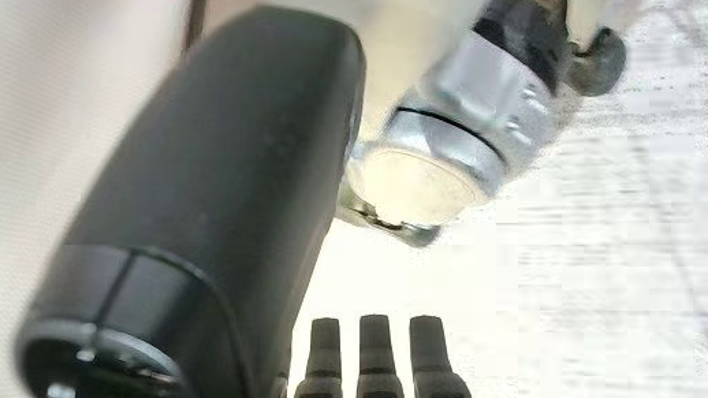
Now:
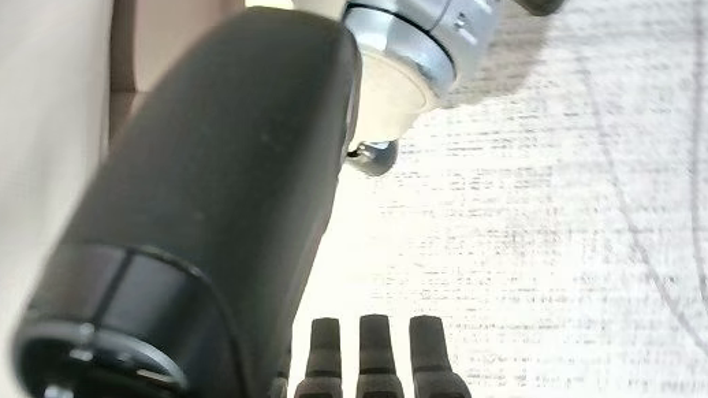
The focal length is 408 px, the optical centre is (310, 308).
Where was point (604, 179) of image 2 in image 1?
[667, 260]
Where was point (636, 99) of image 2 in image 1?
[700, 177]
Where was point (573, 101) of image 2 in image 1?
[631, 179]
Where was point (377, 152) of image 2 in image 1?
[420, 230]
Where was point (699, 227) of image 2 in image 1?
out of view
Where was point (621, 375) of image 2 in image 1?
out of view
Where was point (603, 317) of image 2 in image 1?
out of view
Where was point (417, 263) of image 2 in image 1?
[462, 336]
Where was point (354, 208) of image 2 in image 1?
[396, 277]
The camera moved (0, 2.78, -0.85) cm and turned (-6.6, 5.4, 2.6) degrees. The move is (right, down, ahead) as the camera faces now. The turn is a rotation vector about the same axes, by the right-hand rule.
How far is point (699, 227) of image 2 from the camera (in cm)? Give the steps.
Match in image 1: out of view, so can't triangulate
Depth ~ 50.1 cm
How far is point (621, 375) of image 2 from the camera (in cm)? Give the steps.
Match in image 1: out of view, so can't triangulate
Depth ~ 54.0 cm
